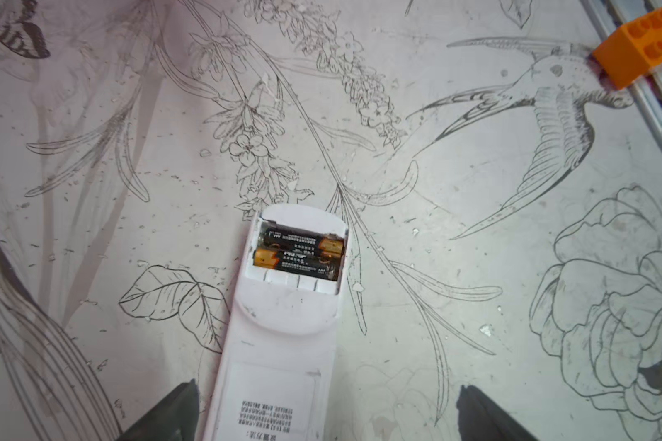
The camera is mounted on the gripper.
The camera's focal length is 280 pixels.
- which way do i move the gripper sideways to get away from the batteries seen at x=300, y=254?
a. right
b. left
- a. right
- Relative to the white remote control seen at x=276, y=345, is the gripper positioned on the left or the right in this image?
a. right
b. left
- a. right
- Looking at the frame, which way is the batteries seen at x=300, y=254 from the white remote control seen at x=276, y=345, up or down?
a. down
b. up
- b. up
